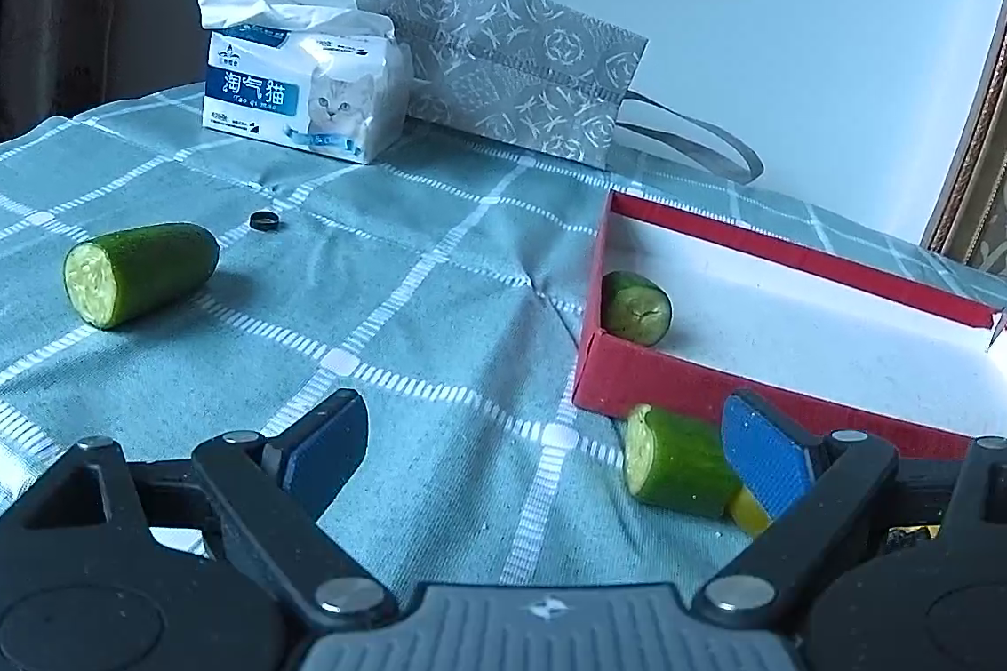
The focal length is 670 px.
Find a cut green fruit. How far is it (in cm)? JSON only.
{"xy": [121, 275], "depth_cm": 20.7}
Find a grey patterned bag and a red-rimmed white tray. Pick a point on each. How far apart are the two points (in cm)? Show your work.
Grey patterned bag: pixel (511, 67), depth ≈ 54.1 cm
Red-rimmed white tray: pixel (847, 344), depth ≈ 36.9 cm
Gap in the image plane ≈ 29.5 cm
Depth gap = 54.1 - 36.9 = 17.2 cm
Distance = √(gap in the image plane² + depth gap²) = √(29.5² + 17.2²) = 34.1 cm
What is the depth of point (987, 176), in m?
0.69
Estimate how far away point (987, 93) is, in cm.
64.9
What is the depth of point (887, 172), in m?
0.80
